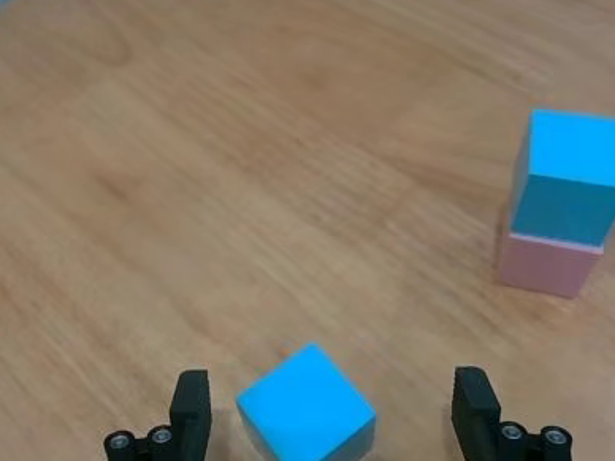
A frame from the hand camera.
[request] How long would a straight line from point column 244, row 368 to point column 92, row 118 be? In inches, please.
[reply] 6.1 inches.
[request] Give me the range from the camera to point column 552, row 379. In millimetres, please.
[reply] 214 millimetres.
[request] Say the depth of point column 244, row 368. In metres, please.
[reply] 0.221 metres.
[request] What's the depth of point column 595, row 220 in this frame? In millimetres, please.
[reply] 199 millimetres.
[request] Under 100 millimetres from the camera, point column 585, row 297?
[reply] No.
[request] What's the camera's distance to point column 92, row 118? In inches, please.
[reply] 11.9 inches.
